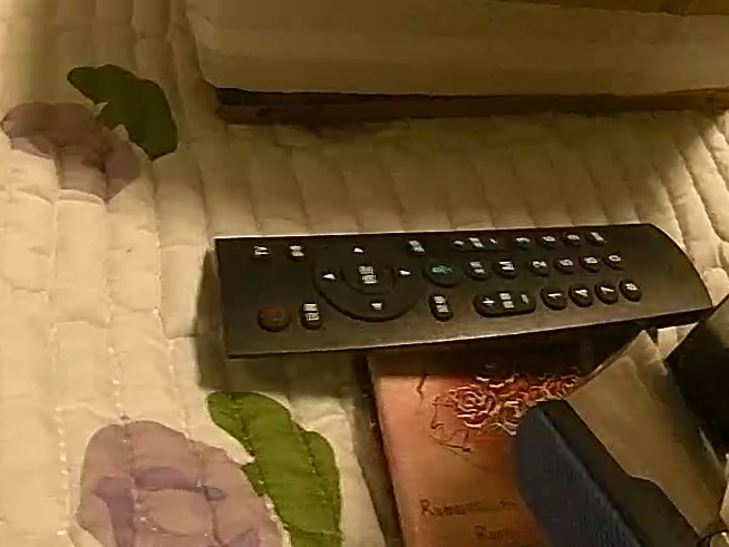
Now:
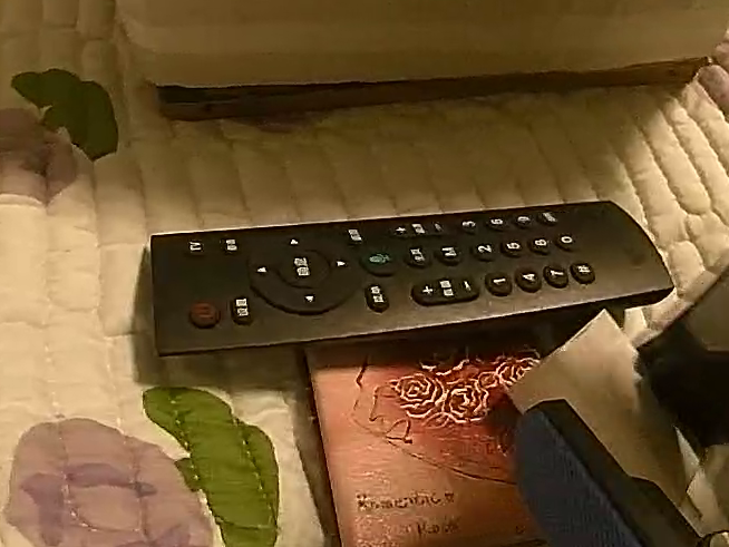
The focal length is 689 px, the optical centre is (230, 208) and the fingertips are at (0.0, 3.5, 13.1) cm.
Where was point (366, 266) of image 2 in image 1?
[428, 277]
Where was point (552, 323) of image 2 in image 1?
[592, 340]
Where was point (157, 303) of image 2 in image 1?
[225, 306]
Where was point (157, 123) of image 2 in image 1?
[214, 124]
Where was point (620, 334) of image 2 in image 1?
[656, 351]
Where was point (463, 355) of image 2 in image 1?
[512, 369]
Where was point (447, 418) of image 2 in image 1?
[501, 428]
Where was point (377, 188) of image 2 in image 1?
[434, 201]
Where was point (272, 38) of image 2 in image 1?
[339, 46]
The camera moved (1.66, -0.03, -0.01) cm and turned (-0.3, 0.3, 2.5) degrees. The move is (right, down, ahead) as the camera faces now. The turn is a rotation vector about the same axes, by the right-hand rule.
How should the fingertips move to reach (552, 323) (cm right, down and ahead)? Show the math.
Match in image 1: (592, 340)
Lens distortion: too large to triangulate
Depth ≈ 17.2 cm
Right of the camera ≈ 8.8 cm
Down from the camera ≈ 3.1 cm
Offset = (right, down, depth) − fingertips = (8.8, 3.1, 17.2) − (0.0, 3.5, 13.1) = (8.8, -0.4, 4.1) cm
Between the fingers? no
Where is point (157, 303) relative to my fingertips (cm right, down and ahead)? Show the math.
Match in image 1: (225, 306)
Lens distortion: small
Corrected for the turn = (225, 306) rotated by (0.3, -0.3, -2.5) degrees = (226, 303)
Disparity in x = 226 − 157 = 69 px
Pixels from centre = 226 − 230 = -4 px
Depth = (focal length × move right − pixels from centre × move ahead) / disparity = (689 × 1.66 − (-4) × (-0.01)) / 69 = (1143.74 − 0.04) / 69 = 1143.7 / 69 = 16.6 cm
Right of the camera = (x − centre x) × depth / focal length = (157 − 230) × 16.6 / 689 = -1.8 cm
Down from the camera = (y − centre y) × depth / focal length = (303 − 208) × 16.6 / 689 = 2.3 cm
Offset = (right, down, depth) − fingertips = (-1.8, 2.3, 16.6) − (0.0, 3.5, 13.1) = (-1.8, -1.2, 3.5) cm
Between the fingers? no
